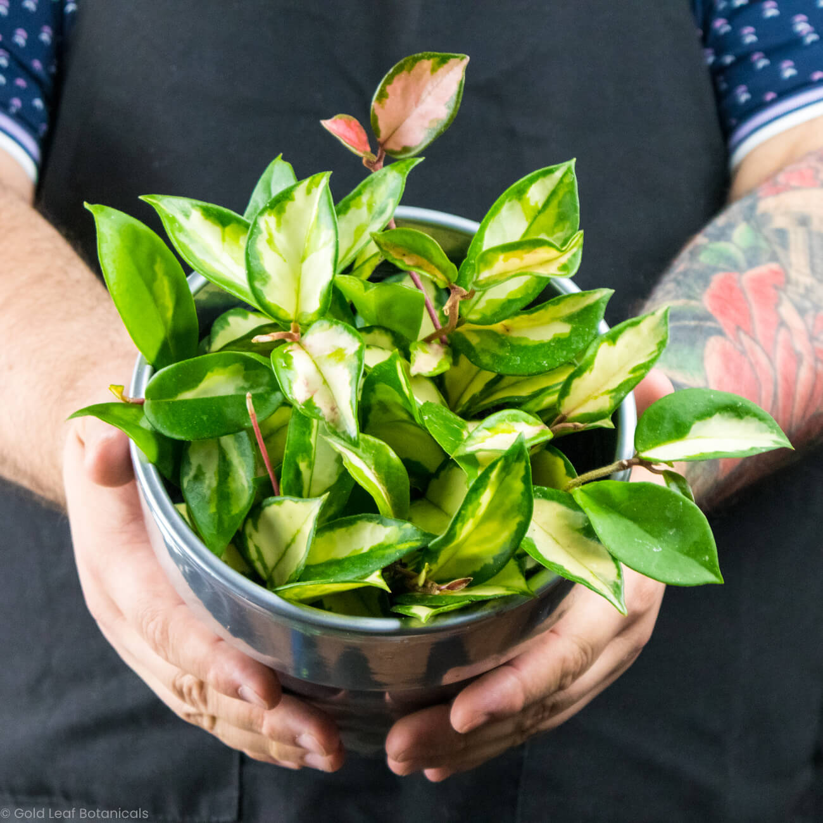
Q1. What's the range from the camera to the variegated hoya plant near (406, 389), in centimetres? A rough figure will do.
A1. Around 36 cm.

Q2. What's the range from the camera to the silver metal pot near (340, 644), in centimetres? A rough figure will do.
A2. Around 37 cm.

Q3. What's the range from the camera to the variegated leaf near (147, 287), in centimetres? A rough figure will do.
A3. Around 39 cm.

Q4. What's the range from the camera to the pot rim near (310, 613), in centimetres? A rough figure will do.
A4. Around 36 cm.

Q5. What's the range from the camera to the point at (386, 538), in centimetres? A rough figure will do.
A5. Around 36 cm.

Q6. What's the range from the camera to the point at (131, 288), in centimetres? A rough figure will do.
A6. Around 38 cm.

